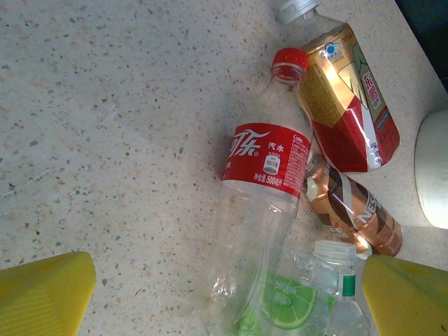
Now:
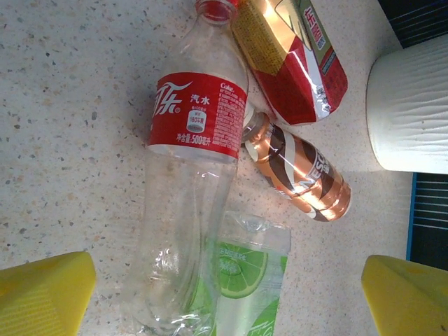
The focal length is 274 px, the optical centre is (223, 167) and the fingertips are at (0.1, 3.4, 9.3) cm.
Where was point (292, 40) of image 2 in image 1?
[350, 100]
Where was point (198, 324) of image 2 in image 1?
out of view
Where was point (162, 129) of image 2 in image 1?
[241, 167]
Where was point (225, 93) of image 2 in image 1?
[296, 143]
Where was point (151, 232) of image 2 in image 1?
[214, 255]
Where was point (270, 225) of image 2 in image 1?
[320, 263]
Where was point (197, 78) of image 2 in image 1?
[274, 129]
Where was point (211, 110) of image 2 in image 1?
[284, 156]
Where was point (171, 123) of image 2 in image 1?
[249, 164]
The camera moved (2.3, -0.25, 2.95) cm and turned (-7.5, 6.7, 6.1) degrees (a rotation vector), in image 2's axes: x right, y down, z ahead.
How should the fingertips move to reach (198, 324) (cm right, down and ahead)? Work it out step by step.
Match in image 1: out of view, so can't triangulate
Depth by eye ≈ 19.4 cm
Right of the camera = (x - centre x) · depth / focal length = (198 - 223) · 19.4 / 274 = -1.8 cm
Down from the camera = (y - centre y) · depth / focal length = (324 - 167) · 19.4 / 274 = 11.1 cm
Offset = (right, down, depth) - fingertips = (-1.8, 11.1, 19.4) - (0.1, 3.4, 9.3) = (-1.9, 7.7, 10.1) cm
Would closing now pinch that exact spot? no
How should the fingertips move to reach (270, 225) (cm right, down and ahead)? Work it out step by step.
Match in image 1: (320, 263)
Lens distortion: small
With the camera's turn undone = (320, 263) rotated by (7.5, -6.7, -6.1) degrees = (290, 213)
Disparity in x = 290 - 270 = 20 px
Pixels from centre = 290 - 223 = 67 px
Depth = (focal length · move right - pixels from centre · move ahead) / disparity = (274 · 2.3 - 67 · 2.95) / 20 = (630.2 - 197.65) / 20 = 432.55 / 20 = 21.6 cm
Right of the camera = (x - centre x) · depth / focal length = (270 - 223) · 21.6 / 274 = 3.7 cm
Down from the camera = (y - centre y) · depth / focal length = (225 - 167) · 21.6 / 274 = 4.6 cm
Offset = (right, down, depth) - fingertips = (3.7, 4.6, 21.6) - (0.1, 3.4, 9.3) = (3.6, 1.2, 12.3) cm
Would closing now pinch that exact spot? no
